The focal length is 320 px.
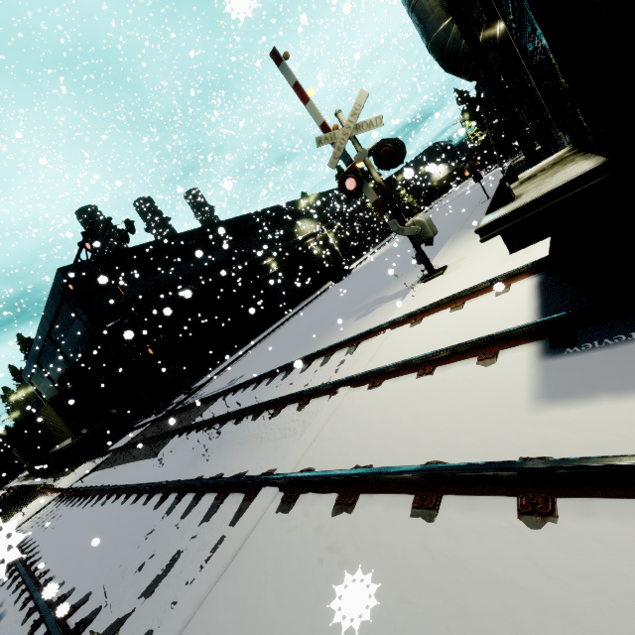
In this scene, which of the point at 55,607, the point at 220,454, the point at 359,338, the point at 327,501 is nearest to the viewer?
the point at 327,501

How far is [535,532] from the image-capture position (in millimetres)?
1820

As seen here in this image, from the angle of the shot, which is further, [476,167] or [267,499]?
[476,167]

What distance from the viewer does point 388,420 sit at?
374 centimetres

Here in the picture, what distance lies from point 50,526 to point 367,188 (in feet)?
45.8

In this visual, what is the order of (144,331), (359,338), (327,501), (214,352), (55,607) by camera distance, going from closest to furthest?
(327,501), (55,607), (359,338), (144,331), (214,352)

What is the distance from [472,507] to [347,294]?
689 inches

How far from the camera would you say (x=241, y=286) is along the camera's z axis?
29438 mm

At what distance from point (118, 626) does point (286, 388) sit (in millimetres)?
5057

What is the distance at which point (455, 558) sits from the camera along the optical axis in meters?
1.95

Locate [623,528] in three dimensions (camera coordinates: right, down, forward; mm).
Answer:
(1548, 1066, 1605)

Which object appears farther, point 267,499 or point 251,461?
point 251,461

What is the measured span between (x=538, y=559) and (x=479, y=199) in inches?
893

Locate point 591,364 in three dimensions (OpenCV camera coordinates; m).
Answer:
(2.32, 0.40, 2.68)

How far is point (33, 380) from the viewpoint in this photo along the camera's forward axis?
3812cm

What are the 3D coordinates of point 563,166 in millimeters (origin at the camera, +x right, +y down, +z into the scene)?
(2468, -1521, 3191)

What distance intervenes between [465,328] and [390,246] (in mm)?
32254

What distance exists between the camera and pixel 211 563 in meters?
3.22

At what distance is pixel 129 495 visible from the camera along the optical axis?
24.6 ft

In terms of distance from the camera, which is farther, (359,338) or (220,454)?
(359,338)

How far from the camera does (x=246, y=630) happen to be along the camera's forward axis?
2.34 metres

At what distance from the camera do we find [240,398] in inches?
407

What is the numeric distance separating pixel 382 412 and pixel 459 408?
1060 millimetres
